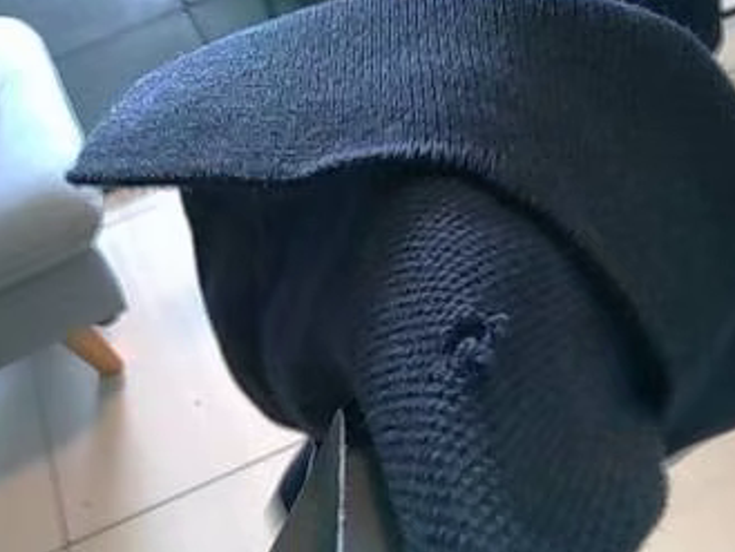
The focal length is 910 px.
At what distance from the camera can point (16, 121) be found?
1122 millimetres

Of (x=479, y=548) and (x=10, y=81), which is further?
(x=10, y=81)

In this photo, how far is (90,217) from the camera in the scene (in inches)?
41.04

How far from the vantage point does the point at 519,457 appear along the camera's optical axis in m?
0.064

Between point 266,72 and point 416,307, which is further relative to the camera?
point 266,72

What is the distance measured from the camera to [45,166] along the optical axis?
1.056 m

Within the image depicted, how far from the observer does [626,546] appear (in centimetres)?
6.8

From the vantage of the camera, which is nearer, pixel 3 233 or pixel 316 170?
pixel 316 170

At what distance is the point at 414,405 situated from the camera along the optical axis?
0.218ft

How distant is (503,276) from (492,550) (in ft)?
0.066

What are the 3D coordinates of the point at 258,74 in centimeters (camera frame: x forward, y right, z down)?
(10.3, -1.2, -2.3)

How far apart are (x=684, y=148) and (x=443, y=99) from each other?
2.8 centimetres

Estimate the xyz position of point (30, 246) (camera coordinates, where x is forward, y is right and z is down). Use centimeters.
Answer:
(101.4, -37.8, -3.3)

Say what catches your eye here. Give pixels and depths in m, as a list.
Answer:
- navy fabric (530, 238): 0.073 m

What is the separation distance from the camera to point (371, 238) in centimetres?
7.9

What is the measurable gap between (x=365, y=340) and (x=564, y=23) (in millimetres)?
41

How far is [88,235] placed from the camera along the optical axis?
104.8 centimetres

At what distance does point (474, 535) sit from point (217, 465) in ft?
3.769
